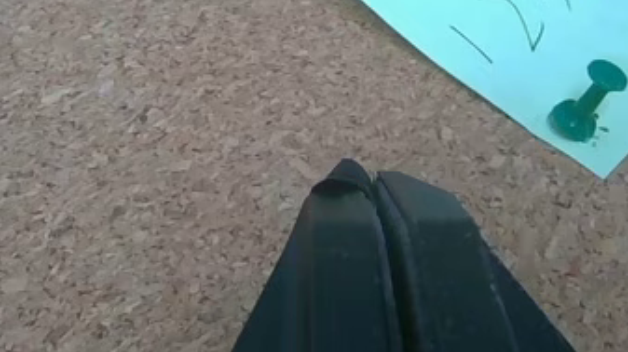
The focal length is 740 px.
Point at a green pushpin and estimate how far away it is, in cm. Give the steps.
Location: (574, 118)
Edge pixels: (563, 134), (617, 68)
Apparent size = √((617 − 563)² + (134 − 68)²) = 85 px
Actual size ≈ 1.4 cm
Distance = focal length × actual size ÷ apparent size = 740 × 1.4 ÷ 85 = 12.2 cm
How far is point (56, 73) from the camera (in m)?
0.129
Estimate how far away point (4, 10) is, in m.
0.142
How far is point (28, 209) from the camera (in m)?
0.109
